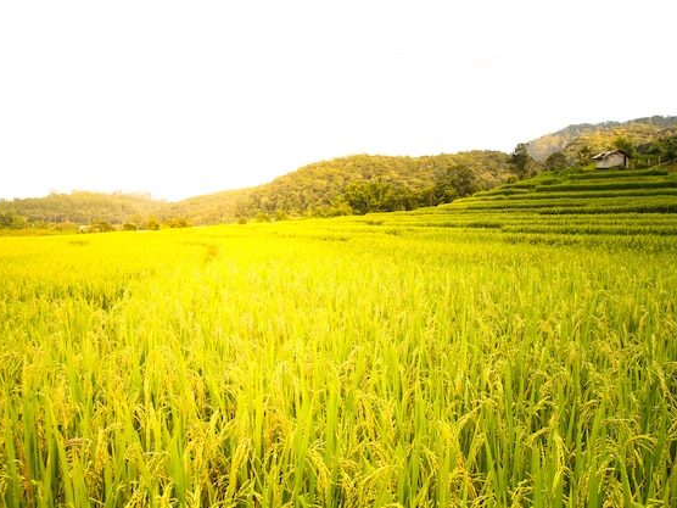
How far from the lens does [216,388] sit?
1.96m

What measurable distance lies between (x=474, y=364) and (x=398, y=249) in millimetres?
9961

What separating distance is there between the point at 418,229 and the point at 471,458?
71.3 feet

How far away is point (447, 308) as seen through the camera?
150 inches

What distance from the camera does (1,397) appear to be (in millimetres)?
1983

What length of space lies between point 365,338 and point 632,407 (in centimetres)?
179

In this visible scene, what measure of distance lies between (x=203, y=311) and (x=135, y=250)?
11.7 metres

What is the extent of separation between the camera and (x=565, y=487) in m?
1.52

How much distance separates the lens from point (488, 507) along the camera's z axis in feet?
3.77

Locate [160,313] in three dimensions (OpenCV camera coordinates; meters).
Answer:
(-1.89, 0.63, 3.73)

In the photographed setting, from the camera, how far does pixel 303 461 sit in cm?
138

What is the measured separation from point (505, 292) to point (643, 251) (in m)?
9.40

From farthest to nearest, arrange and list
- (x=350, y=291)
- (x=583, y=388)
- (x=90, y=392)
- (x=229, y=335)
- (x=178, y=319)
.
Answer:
1. (x=350, y=291)
2. (x=178, y=319)
3. (x=229, y=335)
4. (x=583, y=388)
5. (x=90, y=392)

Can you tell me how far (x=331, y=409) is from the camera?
5.16ft

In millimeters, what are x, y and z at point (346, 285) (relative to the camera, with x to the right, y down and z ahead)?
(123, 480, 5237)

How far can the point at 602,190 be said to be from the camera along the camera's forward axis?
103ft

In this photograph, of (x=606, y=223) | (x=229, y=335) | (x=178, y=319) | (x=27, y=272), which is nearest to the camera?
(x=229, y=335)

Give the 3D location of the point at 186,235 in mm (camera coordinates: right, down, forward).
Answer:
(-12018, -1441, 27828)

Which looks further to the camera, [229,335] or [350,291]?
[350,291]

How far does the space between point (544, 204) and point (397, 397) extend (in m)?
32.9

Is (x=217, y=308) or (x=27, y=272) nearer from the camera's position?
(x=217, y=308)

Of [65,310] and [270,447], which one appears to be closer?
[270,447]

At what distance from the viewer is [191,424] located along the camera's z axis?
5.33ft
